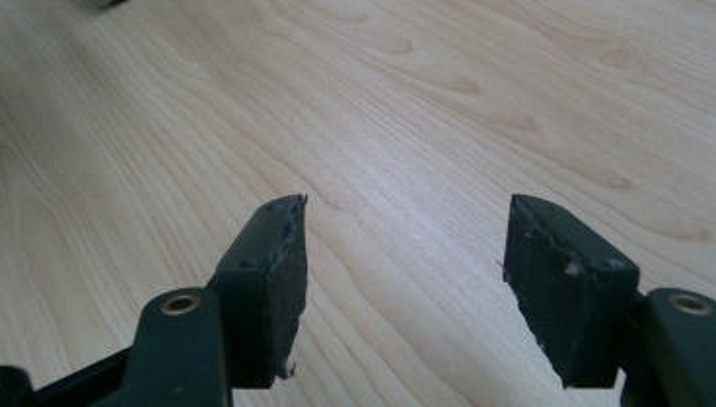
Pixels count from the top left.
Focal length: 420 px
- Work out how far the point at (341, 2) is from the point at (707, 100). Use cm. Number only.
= 20.8
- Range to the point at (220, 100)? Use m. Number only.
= 0.256
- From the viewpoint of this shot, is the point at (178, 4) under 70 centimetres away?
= yes
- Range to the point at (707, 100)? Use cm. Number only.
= 18.4
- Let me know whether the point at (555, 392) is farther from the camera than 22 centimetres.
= no
